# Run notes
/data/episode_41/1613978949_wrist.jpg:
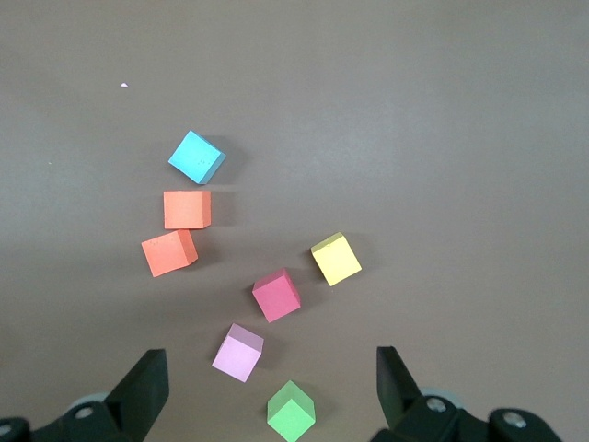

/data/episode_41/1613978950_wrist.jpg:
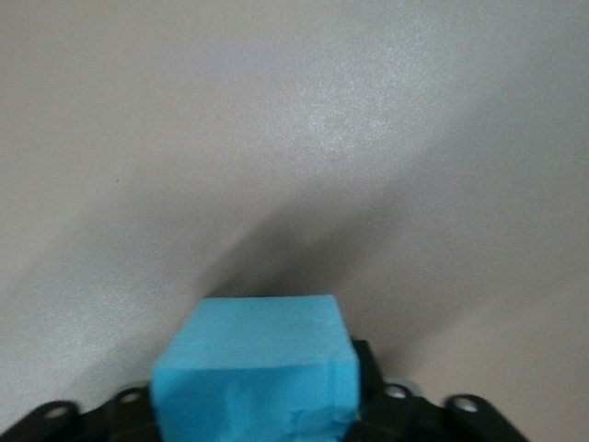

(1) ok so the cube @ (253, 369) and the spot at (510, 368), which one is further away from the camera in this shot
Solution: the spot at (510, 368)
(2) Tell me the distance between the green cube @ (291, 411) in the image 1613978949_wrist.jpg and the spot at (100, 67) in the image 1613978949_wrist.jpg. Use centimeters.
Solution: 66.7 cm
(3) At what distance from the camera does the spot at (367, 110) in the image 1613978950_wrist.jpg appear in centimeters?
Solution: 14.7 cm
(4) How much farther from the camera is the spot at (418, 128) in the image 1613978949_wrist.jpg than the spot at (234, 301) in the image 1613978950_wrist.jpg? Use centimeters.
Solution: 46.4 cm
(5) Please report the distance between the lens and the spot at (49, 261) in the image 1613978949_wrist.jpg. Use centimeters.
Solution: 62.5 cm
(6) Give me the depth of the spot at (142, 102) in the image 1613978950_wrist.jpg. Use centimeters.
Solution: 14.7 cm
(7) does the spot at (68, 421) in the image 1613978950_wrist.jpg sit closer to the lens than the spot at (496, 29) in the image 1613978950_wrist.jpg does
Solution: yes
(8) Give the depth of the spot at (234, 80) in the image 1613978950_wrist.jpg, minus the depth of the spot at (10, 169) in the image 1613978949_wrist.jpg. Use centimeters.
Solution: -46.4 cm
